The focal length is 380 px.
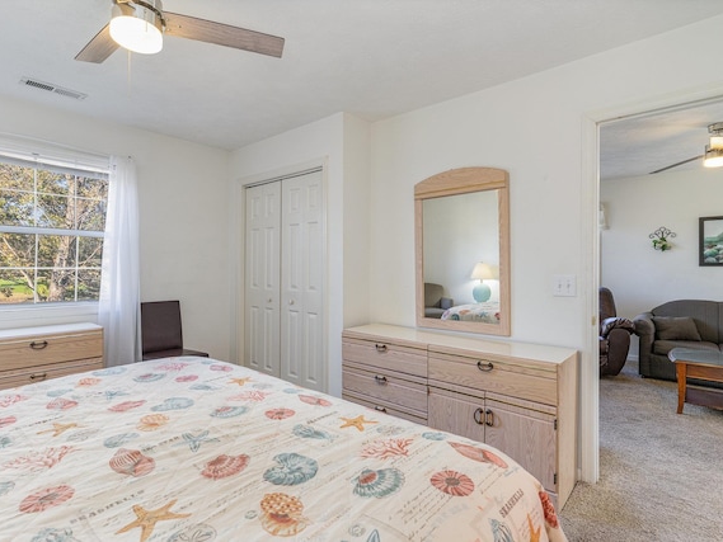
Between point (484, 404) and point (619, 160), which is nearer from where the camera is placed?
point (484, 404)

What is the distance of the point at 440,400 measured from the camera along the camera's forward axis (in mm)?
2323

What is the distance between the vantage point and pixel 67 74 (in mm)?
2427

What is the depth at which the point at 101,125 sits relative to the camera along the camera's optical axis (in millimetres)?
3200

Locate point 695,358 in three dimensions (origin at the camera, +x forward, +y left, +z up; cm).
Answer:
(319, -278, -73)

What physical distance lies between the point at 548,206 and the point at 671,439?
6.50 feet

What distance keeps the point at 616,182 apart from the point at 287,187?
4476mm

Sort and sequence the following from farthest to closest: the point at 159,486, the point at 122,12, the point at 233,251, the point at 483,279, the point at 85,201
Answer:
1. the point at 233,251
2. the point at 85,201
3. the point at 483,279
4. the point at 122,12
5. the point at 159,486

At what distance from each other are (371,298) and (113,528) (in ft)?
8.51

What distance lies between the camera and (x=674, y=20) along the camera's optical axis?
1905mm

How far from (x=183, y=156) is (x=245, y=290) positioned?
1433 mm

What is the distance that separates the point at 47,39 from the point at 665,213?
6260mm

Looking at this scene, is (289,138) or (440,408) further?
(289,138)

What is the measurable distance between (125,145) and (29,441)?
2.90 metres

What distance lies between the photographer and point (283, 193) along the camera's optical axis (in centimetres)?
358

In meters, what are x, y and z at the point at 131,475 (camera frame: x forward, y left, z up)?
(0.98, 0.59, -0.52)

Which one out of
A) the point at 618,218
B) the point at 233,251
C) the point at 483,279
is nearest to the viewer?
the point at 483,279

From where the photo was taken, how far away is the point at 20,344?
98.5 inches

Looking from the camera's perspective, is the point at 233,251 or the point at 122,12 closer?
the point at 122,12

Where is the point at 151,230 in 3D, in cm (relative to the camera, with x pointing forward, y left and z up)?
(350, 191, 37)

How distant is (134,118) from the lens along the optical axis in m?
3.17

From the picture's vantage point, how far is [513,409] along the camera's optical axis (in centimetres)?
205

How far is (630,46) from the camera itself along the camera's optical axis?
2.10 m
